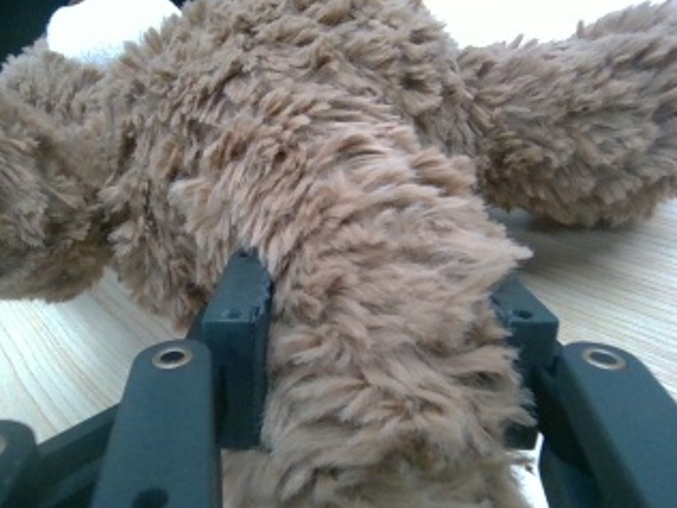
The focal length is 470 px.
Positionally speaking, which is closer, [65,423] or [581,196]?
[581,196]

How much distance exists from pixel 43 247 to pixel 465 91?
113mm

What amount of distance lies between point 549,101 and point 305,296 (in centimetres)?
8.8

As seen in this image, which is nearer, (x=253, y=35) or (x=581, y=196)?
(x=253, y=35)

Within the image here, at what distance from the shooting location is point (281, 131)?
0.294 ft

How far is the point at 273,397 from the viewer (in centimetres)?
7.2

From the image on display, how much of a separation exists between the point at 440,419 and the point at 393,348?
0.038 ft

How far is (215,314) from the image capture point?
7.2 cm

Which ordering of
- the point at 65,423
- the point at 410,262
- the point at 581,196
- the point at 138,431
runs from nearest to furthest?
the point at 138,431, the point at 410,262, the point at 581,196, the point at 65,423

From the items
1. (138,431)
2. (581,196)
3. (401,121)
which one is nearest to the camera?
(138,431)

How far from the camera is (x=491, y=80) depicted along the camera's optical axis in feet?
0.422

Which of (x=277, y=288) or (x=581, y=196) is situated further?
(x=581, y=196)

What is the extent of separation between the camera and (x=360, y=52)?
0.338 feet

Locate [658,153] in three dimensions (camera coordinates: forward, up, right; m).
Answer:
(0.127, 0.027, 0.086)

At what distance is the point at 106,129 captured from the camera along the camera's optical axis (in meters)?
0.117

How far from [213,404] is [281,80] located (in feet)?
0.217

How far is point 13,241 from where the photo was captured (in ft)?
0.339

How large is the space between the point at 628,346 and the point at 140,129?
5.99 inches

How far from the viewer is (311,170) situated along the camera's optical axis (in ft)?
0.280

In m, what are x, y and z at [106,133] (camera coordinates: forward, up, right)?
(0.117, 0.031, -0.060)

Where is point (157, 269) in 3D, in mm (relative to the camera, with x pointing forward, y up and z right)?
(115, -4, -45)

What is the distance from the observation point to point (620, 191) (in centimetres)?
13.4
